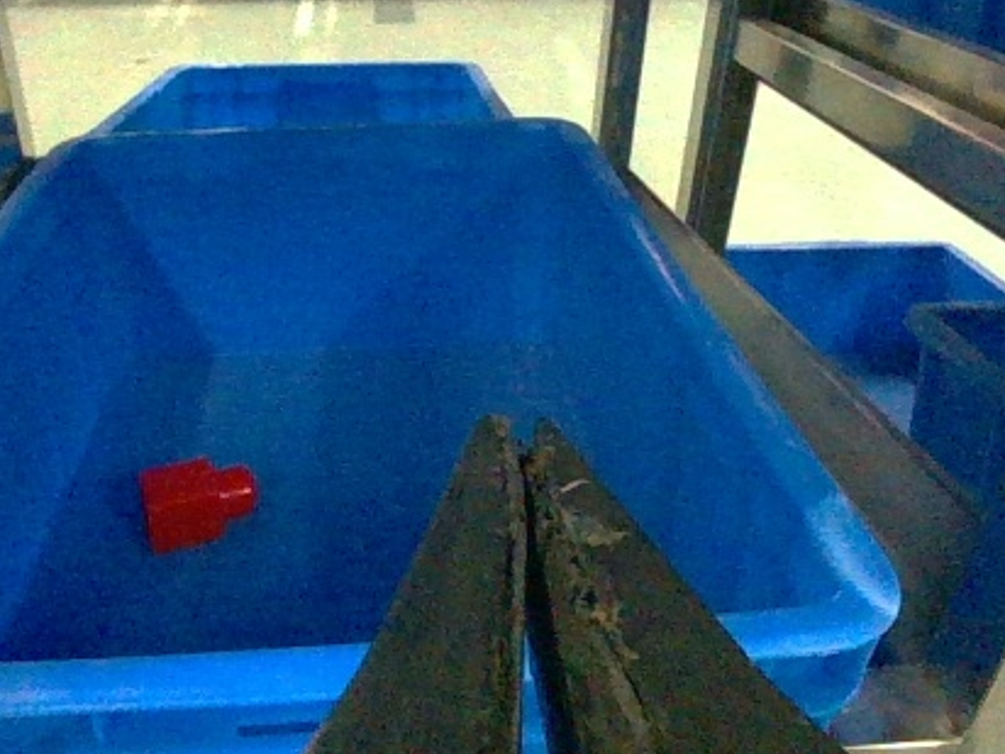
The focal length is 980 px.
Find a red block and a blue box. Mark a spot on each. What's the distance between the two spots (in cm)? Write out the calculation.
Red block: pixel (196, 499), depth ~ 50.7 cm
Blue box: pixel (242, 686), depth ~ 22.8 cm
Difference in the image plane ~ 8.1 cm
Depth difference = 50.7 - 22.8 = 27.9 cm
Total distance = sqrt(difference in the image plane**2 + depth difference**2) = sqrt(8.1**2 + 27.9**2) = 29.1 cm
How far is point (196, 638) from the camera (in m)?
0.460
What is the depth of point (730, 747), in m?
0.062
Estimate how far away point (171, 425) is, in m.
0.608
